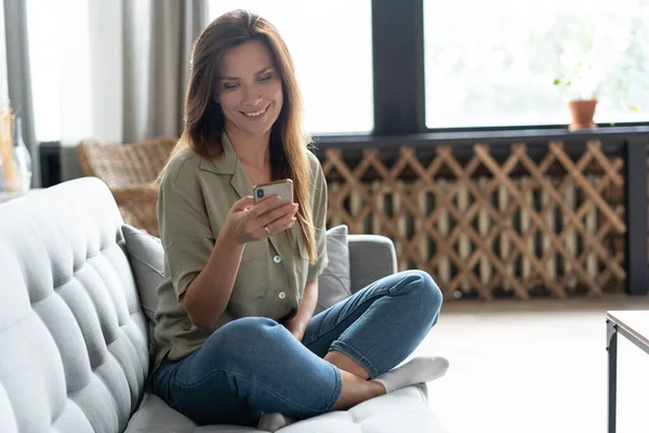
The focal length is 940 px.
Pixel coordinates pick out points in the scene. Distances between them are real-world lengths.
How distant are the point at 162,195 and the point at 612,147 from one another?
296 centimetres

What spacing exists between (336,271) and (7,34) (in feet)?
8.25

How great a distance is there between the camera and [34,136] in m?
4.05

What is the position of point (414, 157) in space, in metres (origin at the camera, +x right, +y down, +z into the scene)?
(0.40, -0.26, 4.12)

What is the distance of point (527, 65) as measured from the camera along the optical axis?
4.30 meters

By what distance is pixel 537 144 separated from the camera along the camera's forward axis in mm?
4160

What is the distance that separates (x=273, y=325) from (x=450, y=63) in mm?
2986

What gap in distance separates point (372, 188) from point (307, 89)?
58 cm

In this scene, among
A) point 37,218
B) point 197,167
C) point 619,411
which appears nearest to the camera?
point 37,218

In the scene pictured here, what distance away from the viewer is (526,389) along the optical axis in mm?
2777

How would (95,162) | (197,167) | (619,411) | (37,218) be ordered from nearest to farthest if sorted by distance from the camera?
(37,218) → (197,167) → (619,411) → (95,162)

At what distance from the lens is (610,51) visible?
14.0ft

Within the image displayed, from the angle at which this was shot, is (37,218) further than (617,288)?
No

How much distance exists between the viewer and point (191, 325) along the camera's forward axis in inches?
66.6

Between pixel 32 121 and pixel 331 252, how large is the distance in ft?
7.73

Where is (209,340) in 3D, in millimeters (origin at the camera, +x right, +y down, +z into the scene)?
(-187, 201, 1521)

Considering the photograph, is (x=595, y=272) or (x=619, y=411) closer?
(x=619, y=411)

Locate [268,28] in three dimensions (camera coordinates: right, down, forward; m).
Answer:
(-0.10, -0.35, 1.77)

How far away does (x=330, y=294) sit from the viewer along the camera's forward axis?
6.84 ft

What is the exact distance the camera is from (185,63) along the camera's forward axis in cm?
409

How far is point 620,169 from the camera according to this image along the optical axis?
4.13 m

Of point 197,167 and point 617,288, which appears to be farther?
point 617,288

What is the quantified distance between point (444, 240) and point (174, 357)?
261 cm
